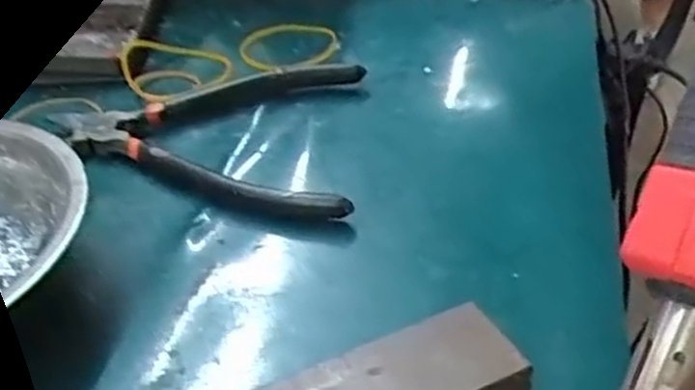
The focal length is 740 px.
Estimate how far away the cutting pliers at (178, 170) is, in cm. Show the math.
Edges: (50, 118), (365, 69)
Physical span across the line of sight ≈ 14.5 cm
Span in the image = √((365 − 50)² + (118 − 69)²) = 319 px
Distance from the camera = focal length × physical span ÷ span in the image = 740 × 14.5 ÷ 319 = 33.6 cm
